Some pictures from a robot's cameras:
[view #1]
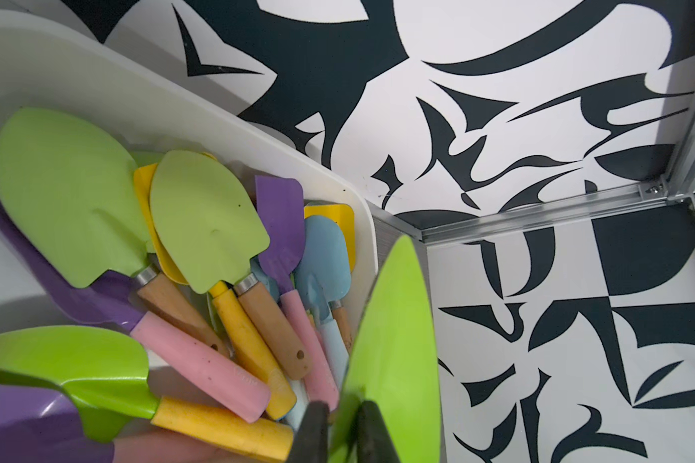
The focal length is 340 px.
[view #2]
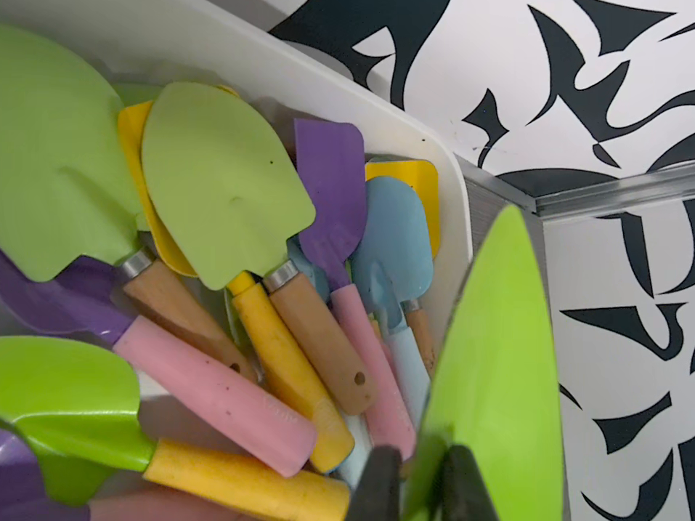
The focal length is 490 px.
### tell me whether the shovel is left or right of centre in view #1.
left

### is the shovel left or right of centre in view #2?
left

